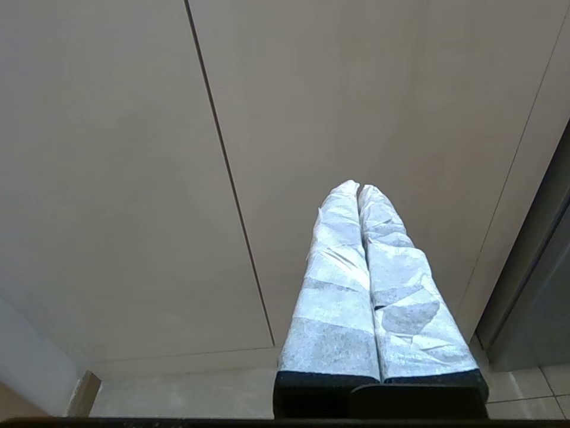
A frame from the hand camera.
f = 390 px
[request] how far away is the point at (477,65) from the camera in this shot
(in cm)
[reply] 49.6cm
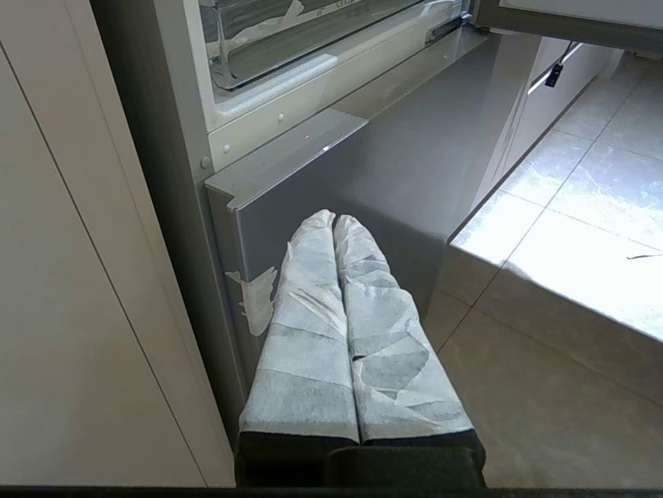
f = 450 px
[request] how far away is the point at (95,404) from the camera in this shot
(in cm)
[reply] 48.0cm
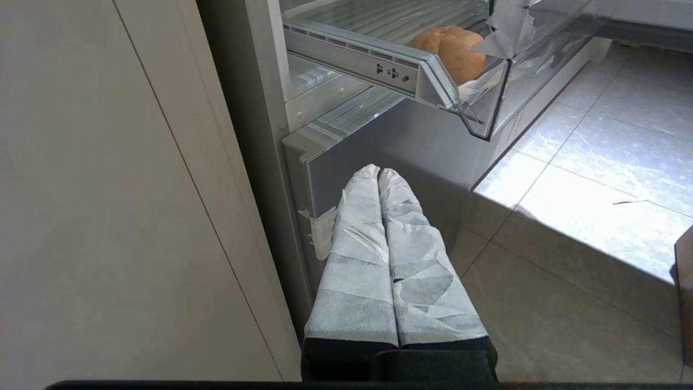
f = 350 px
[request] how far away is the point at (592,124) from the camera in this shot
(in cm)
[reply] 166.8cm
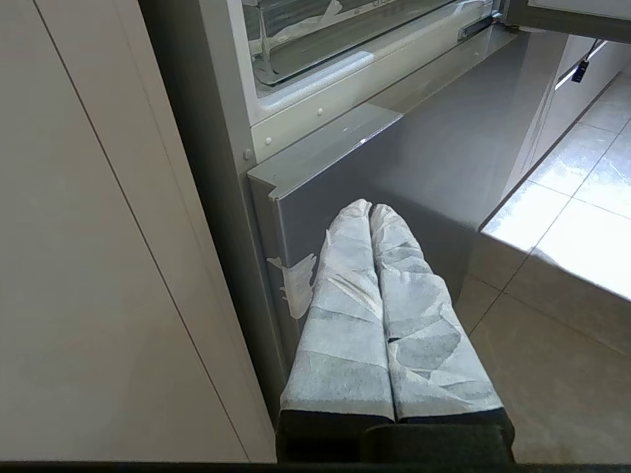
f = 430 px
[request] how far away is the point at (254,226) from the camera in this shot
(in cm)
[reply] 49.2cm
